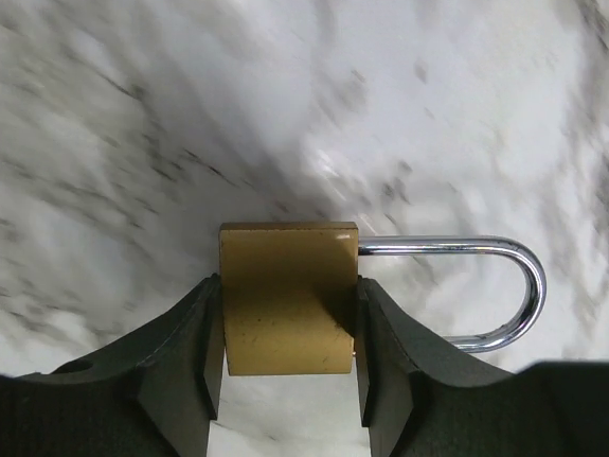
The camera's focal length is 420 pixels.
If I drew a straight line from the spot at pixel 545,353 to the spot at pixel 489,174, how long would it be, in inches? roughly 4.5 inches
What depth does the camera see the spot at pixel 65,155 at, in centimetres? roughly 12.3 centimetres
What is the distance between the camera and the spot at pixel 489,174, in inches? roughly 6.3 inches
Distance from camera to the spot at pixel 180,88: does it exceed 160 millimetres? no
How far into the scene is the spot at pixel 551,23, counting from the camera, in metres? roughly 0.142 metres
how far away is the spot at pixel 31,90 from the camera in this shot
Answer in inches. roughly 4.5 inches
